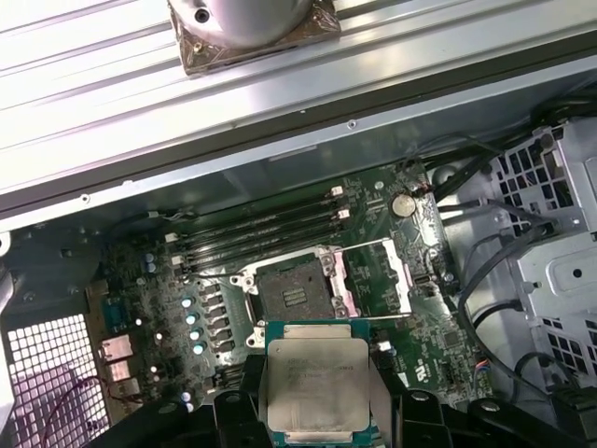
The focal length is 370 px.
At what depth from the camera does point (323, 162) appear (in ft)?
0.891

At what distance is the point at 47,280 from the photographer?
0.757 ft

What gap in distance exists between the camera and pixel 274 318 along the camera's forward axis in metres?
0.320

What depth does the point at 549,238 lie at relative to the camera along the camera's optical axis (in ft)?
0.833

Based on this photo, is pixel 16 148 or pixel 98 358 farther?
pixel 16 148

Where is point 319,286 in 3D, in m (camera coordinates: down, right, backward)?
(0.050, 0.020, -0.321)

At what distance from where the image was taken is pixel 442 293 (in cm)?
32.3

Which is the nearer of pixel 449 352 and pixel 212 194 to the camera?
pixel 212 194

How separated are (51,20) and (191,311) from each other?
0.327 m

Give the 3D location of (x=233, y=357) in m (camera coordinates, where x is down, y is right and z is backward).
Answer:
(0.113, -0.054, -0.322)

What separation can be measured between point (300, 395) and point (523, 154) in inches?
10.17

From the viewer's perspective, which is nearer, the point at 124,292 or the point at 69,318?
the point at 69,318

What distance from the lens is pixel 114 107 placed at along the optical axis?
367mm

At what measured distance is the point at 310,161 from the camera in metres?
0.261

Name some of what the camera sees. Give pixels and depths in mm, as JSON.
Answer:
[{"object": "cpu cover", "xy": [338, 279], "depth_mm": 315}]

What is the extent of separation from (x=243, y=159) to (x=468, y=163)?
0.795 ft

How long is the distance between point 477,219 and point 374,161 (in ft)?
0.373

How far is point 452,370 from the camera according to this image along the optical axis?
31.7 centimetres
